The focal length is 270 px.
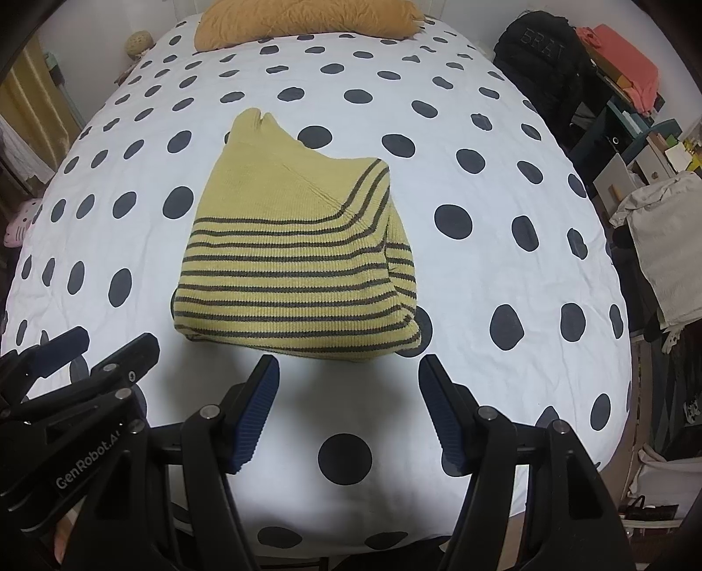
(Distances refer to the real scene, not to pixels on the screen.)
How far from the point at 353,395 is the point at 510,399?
0.661 feet

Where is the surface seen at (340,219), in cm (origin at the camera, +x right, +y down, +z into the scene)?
(-1.1, -7.5, 28.2)

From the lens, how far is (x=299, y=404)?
0.895 feet

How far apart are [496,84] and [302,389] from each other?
2.947 ft

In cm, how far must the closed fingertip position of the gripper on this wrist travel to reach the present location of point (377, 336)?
13.2

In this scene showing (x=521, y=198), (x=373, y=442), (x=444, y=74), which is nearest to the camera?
(x=373, y=442)

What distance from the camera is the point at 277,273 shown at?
26.6 cm

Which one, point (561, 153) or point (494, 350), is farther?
point (561, 153)

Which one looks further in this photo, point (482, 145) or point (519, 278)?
point (482, 145)

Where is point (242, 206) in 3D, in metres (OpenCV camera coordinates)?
(-0.125, -0.097, 0.286)

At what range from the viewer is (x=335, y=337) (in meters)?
0.259

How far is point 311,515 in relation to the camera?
228mm

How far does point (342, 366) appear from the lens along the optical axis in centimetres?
29.0

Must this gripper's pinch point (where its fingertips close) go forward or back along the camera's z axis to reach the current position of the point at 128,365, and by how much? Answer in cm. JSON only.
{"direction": "back", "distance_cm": 3.8}

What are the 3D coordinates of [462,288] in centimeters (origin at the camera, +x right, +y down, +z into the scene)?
(14.4, -0.1, 32.7)

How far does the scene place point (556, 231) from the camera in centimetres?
37.1

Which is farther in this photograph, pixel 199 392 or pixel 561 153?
pixel 561 153

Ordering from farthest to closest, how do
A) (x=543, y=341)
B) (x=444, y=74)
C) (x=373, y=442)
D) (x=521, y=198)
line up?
(x=444, y=74), (x=521, y=198), (x=543, y=341), (x=373, y=442)

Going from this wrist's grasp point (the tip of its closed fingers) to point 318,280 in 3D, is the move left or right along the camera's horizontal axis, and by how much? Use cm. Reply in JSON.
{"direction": "left", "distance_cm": 3.2}

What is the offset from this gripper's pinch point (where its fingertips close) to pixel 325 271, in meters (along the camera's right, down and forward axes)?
(-0.025, -0.055, 0.139)

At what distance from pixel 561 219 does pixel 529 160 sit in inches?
5.90

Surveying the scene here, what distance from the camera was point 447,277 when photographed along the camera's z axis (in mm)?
331

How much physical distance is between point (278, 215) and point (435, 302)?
0.690 feet

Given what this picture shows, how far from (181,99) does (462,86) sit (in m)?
0.734

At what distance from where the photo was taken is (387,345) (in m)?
0.258

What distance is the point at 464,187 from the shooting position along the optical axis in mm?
387

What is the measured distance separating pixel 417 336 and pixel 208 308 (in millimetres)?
216
